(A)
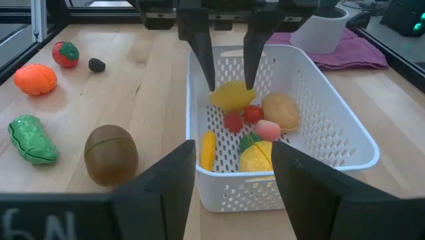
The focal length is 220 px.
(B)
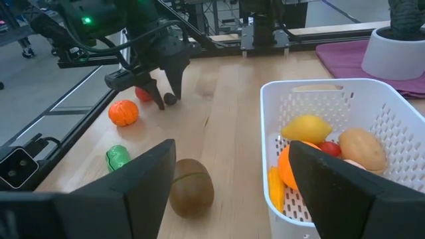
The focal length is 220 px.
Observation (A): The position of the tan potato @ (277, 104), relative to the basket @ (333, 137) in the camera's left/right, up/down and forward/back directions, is 3.8 centimetres left, 3.8 centimetres up and 6.4 centimetres forward.
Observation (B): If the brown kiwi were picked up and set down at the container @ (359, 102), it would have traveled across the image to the right.
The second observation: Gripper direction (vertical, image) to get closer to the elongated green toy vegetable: down.
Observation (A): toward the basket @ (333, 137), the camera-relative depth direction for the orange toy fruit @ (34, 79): closer
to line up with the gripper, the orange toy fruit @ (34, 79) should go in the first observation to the right.
